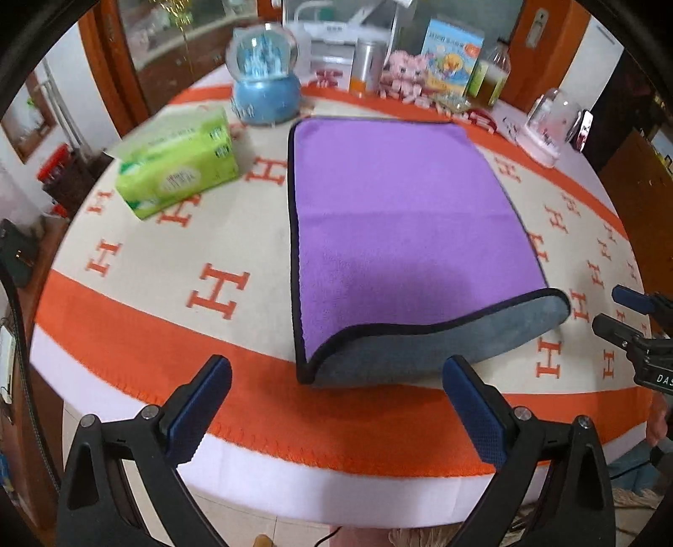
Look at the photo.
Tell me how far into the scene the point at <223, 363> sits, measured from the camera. The camera is separated from the point at <223, 363> by 0.103 metres.
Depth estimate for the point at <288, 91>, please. The distance between the lens and the point at <288, 91> is 0.275 metres.
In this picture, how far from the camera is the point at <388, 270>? Seen from the camera, the point at <388, 270> lies at a depth of 0.225 metres.
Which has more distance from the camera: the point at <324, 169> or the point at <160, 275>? Looking at the point at <160, 275> and the point at <324, 169>, the one further back is the point at <324, 169>.
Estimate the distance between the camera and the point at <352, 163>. The point at <352, 163> appears at a camera distance of 0.275 metres.
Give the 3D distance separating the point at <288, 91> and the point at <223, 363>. The real-world distance between the point at <288, 91> and the point at <223, 363> is approximately 0.341 metres.
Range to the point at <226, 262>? From where the picture was taken, the point at <226, 262> is about 0.221 metres away.
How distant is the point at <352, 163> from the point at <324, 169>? Measured point to point, the point at <324, 169> and the point at <352, 163> are 0.035 metres apart.
